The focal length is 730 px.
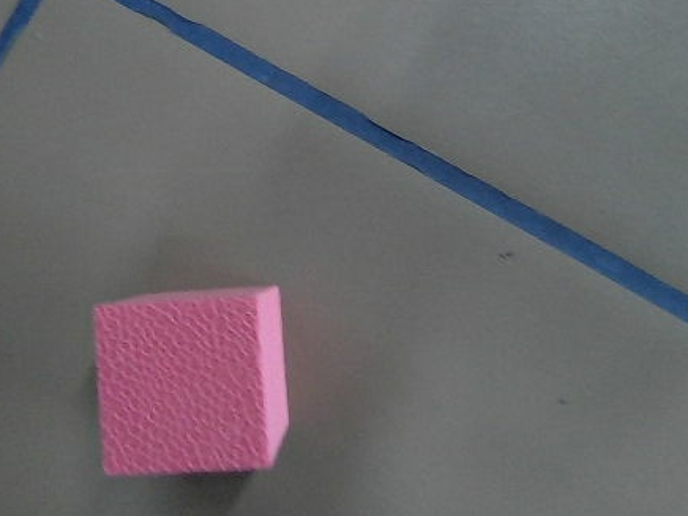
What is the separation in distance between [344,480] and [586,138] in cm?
17.8

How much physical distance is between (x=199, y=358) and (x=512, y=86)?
0.569 ft

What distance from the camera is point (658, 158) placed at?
31.1 centimetres

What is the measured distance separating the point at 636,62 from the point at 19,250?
0.923 feet

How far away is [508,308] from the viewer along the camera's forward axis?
0.32 metres

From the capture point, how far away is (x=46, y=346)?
1.059 ft

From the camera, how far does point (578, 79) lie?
312 millimetres

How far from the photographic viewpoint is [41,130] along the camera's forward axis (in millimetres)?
321

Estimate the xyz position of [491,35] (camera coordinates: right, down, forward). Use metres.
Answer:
(0.063, -0.096, 0.312)

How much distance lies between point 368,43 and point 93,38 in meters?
0.12

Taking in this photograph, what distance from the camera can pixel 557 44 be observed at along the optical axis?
0.31m

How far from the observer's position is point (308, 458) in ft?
1.05

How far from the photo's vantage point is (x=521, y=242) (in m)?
0.31

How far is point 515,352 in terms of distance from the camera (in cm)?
31.5

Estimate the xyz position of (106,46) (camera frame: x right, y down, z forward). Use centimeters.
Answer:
(-10.7, -9.5, 31.9)

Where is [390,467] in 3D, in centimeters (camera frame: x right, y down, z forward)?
(2.0, 8.9, 31.8)

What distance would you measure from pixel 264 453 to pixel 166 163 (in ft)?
0.45

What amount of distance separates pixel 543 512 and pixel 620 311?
0.295 feet
